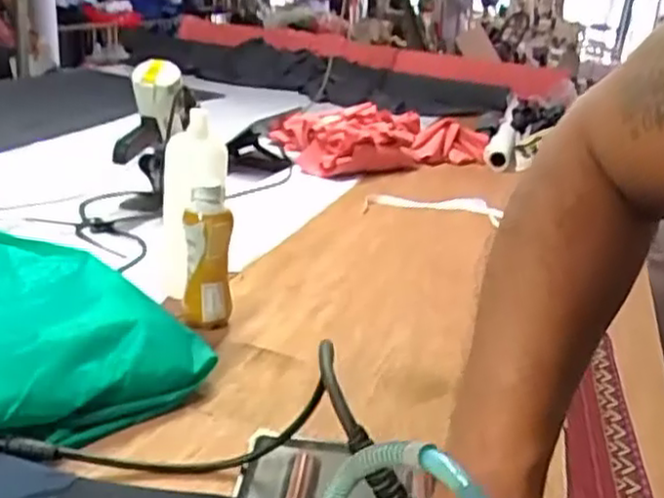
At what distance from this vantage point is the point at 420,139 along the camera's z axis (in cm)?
175.4

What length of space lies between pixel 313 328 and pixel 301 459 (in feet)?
0.97

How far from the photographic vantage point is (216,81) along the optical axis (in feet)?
8.00

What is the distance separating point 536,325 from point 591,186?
82 mm

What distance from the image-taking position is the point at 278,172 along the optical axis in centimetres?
155.0

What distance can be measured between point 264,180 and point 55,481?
968 millimetres

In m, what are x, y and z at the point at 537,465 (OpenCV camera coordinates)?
(0.099, 0.104, 0.344)

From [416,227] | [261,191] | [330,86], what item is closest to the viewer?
[416,227]

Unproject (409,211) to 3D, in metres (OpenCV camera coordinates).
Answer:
(0.152, -0.074, 1.413)

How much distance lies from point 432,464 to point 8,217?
1001mm

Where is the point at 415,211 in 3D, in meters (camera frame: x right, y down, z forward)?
(0.165, -0.074, 1.422)

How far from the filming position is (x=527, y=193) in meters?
0.40

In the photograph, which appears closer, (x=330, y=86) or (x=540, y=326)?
(x=540, y=326)

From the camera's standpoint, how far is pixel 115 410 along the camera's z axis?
69.5cm

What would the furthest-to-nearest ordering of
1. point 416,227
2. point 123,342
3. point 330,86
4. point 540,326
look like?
point 330,86 > point 416,227 > point 123,342 > point 540,326

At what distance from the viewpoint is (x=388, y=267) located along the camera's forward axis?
115.0 centimetres

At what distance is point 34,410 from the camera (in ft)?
2.13

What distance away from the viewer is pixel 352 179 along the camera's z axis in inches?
62.93

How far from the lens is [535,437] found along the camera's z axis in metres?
0.35

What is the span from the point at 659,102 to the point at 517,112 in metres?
1.83

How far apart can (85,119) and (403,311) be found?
4.296 feet

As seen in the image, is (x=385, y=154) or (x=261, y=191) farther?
(x=385, y=154)

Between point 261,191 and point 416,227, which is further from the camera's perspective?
point 261,191
